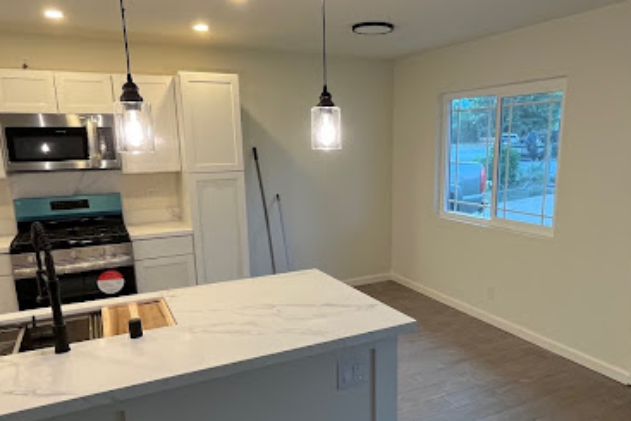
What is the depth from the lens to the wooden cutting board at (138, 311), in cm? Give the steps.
Opposite edges: (101, 322), (172, 313)
Actual size across the view ≈ 30.3 cm
Size in the image = √((172 - 101)² + (322 - 313)²) = 72 px
Focal length ≈ 470 px
Depth = focal length · actual size / size in the image = 470 · 30.3 / 72 = 197.8 cm
